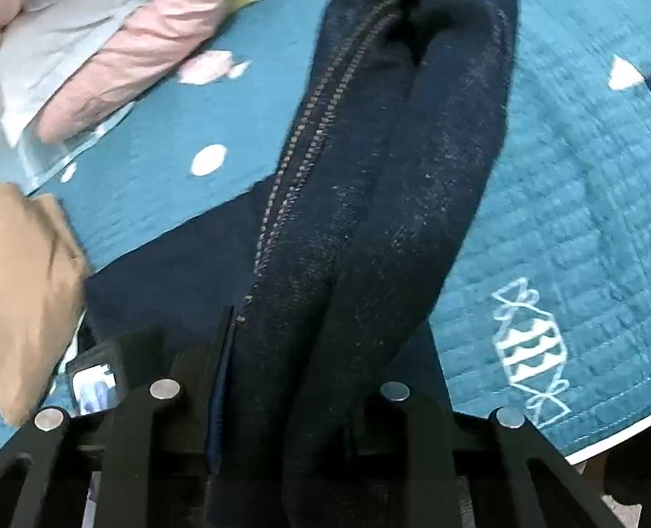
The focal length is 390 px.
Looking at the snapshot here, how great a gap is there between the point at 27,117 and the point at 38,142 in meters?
0.129

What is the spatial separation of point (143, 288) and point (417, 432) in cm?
37.3

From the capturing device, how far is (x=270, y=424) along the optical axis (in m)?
0.074

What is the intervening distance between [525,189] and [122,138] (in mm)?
567

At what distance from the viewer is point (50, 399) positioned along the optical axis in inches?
16.54

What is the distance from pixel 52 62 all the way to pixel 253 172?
0.443 metres

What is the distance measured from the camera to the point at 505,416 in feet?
0.235

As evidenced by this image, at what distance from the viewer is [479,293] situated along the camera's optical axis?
0.827ft

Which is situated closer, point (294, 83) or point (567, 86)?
point (567, 86)

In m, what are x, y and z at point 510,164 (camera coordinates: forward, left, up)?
(0.266, -0.146, 0.072)

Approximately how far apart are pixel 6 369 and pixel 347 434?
0.568 meters

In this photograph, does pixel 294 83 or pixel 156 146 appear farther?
pixel 156 146

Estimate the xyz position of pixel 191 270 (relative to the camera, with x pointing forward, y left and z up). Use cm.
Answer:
(36.2, 13.1, -0.8)

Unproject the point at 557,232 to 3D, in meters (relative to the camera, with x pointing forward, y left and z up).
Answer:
(0.237, -0.166, 0.017)

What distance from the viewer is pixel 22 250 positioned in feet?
1.298

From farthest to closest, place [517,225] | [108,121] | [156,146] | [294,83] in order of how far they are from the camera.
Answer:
[108,121] → [156,146] → [294,83] → [517,225]

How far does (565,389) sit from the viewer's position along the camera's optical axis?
0.675 feet

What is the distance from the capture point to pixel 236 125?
414mm

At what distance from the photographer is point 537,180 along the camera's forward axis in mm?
253

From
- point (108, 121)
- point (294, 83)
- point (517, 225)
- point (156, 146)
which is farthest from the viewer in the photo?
point (108, 121)

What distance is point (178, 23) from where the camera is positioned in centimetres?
43.5

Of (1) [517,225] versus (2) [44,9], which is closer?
(1) [517,225]

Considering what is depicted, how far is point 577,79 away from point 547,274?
0.176m
